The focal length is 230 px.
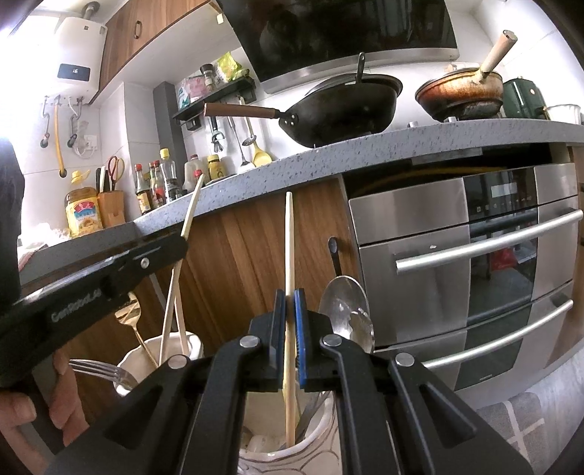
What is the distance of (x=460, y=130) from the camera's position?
9.48 inches

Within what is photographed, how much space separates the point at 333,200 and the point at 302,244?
0.285 ft

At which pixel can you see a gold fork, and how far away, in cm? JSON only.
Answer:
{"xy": [129, 317], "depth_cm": 15.2}

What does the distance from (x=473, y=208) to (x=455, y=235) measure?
5.6 cm

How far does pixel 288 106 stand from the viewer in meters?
0.855

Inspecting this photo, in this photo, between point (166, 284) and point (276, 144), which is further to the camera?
point (276, 144)

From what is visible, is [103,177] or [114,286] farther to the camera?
[103,177]

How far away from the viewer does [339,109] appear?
18.39 inches

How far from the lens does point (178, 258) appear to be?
0.139 metres

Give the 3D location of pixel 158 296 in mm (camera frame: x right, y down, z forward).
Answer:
(-335, 148, 493)

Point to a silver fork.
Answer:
[101, 370]

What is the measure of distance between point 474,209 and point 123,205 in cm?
114.4

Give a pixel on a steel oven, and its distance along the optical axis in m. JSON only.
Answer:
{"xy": [466, 258], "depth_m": 0.272}

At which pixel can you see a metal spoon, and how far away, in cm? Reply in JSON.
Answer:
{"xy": [346, 314], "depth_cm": 12.7}

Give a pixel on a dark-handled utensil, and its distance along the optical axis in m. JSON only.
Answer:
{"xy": [333, 250], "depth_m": 0.346}

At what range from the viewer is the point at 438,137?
255mm

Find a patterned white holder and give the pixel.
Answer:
(291, 463)

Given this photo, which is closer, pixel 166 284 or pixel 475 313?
pixel 475 313

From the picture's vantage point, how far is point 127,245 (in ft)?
1.409

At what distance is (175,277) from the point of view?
0.146 meters

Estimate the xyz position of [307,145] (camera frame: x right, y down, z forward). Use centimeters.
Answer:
(4.4, -25.8, 60.7)

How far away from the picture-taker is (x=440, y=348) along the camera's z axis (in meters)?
0.345
